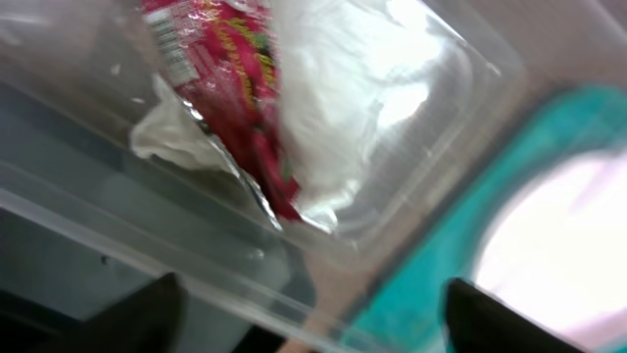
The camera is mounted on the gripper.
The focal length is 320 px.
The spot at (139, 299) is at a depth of 0.076m.
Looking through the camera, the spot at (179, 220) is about 0.226m away.
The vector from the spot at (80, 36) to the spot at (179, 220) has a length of 0.127m.
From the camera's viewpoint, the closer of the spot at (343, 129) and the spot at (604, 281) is the spot at (343, 129).
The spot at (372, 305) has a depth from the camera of 0.268m.
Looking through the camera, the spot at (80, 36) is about 0.184m away.
